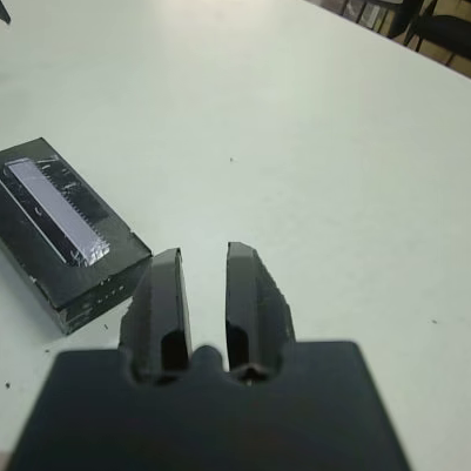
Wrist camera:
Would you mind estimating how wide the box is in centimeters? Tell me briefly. Around 5.9 centimetres, I'd say.
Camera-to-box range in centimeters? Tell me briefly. 17.7 centimetres.
